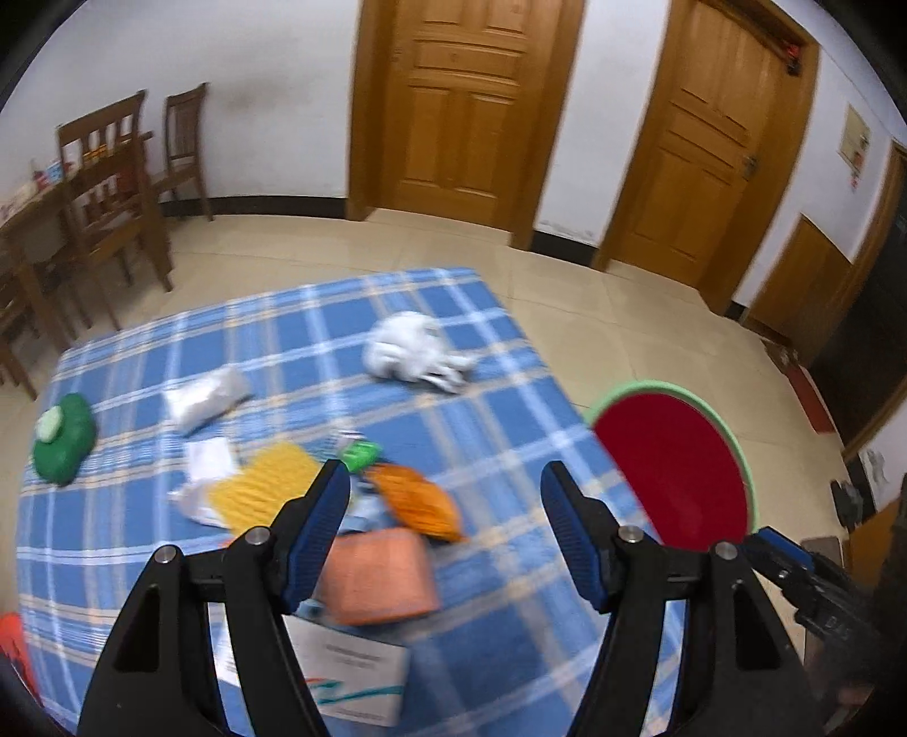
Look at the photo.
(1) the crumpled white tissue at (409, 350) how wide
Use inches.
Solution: 2.1
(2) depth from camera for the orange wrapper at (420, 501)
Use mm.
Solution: 188
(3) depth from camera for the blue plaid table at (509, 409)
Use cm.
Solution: 27.3
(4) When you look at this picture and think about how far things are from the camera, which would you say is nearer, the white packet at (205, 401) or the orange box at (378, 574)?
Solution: orange box
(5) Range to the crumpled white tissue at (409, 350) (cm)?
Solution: 25.7
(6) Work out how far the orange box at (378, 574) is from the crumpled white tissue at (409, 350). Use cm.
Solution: 16.0
